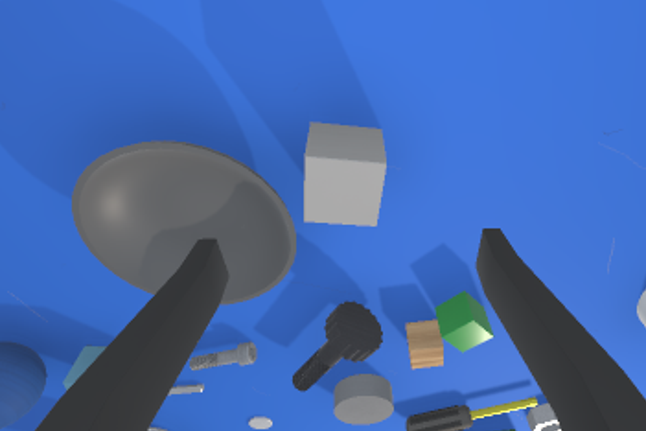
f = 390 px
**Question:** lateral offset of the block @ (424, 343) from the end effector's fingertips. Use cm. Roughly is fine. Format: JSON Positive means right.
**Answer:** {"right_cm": 4}

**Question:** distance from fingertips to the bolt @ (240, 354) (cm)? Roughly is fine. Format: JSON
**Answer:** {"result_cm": 18}

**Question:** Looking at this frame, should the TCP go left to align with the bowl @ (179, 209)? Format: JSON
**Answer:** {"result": true}

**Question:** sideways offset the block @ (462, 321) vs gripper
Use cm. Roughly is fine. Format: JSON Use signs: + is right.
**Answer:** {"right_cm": 7}

